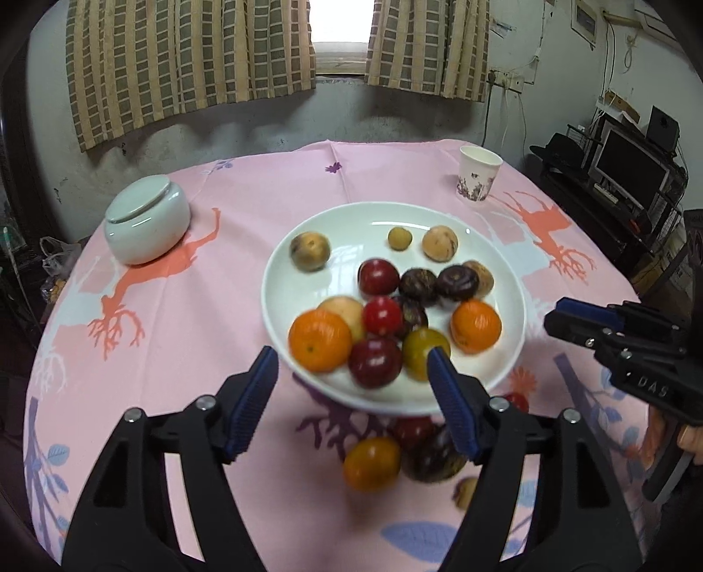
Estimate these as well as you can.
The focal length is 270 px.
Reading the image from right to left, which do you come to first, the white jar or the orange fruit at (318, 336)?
the orange fruit
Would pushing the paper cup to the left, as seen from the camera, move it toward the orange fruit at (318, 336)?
yes
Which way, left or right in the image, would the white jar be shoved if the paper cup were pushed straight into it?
left
